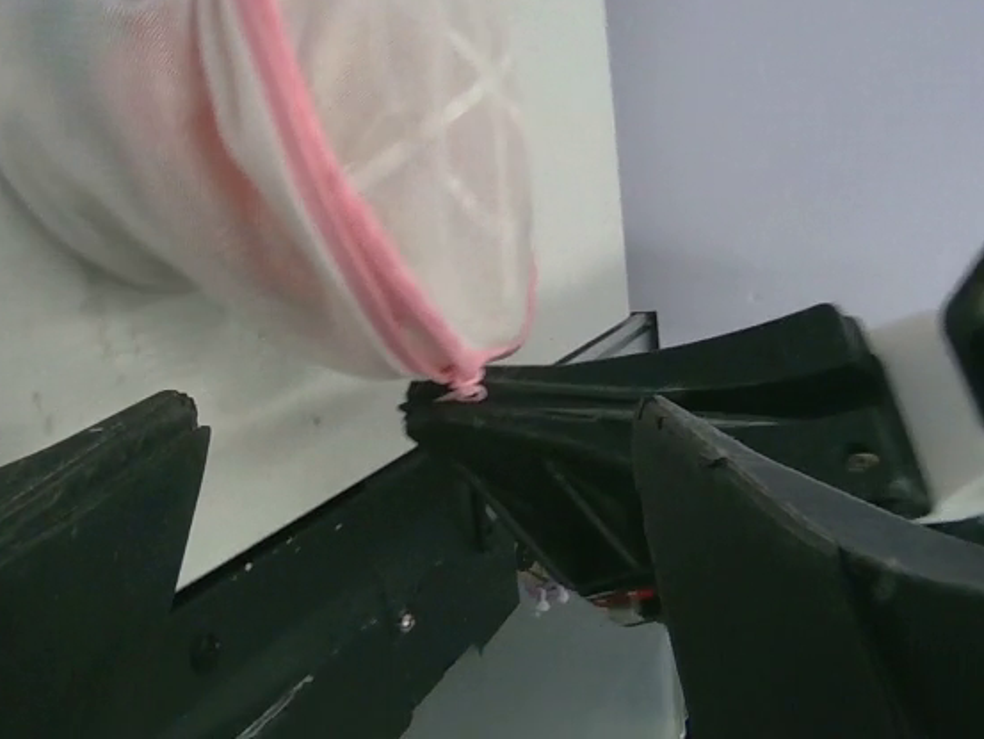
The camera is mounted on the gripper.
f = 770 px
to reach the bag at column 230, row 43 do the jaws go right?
no
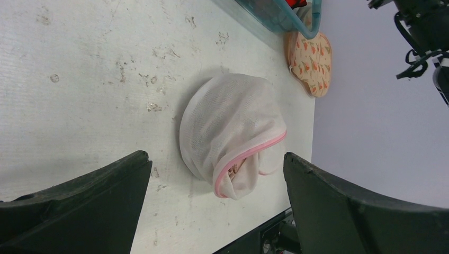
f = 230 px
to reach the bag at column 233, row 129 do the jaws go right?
yes
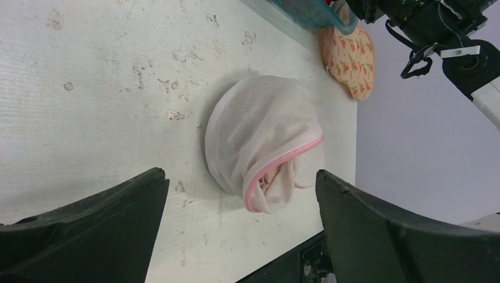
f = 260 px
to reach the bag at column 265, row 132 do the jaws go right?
yes
